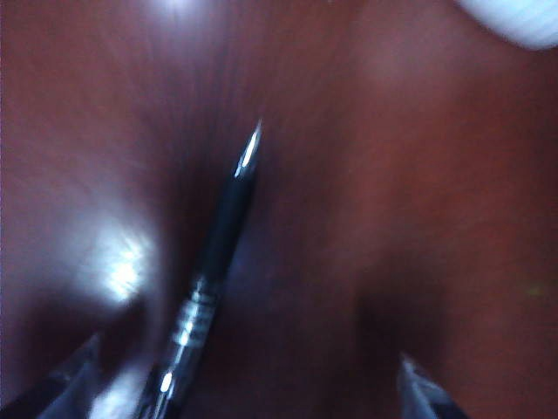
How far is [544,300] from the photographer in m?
0.176

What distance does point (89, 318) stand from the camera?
13.7 cm

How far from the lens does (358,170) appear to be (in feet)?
0.532

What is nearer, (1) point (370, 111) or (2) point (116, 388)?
(2) point (116, 388)

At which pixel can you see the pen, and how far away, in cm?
(218, 253), 14.2 cm

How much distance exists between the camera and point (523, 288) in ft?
0.572

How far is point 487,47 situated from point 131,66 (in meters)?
0.153

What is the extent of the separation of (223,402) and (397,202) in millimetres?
102

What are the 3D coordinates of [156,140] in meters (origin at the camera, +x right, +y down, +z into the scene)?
(-0.048, -0.026, 0.146)

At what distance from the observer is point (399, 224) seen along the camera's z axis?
0.164 metres

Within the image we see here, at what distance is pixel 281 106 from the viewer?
0.157m

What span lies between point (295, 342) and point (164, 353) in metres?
0.048

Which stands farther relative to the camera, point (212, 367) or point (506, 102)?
point (506, 102)

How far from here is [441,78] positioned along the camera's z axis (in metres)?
0.173

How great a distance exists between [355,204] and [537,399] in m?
0.118

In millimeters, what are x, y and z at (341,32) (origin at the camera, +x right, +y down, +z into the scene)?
(23, -74, 165)

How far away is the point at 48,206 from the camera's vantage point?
13.7 cm
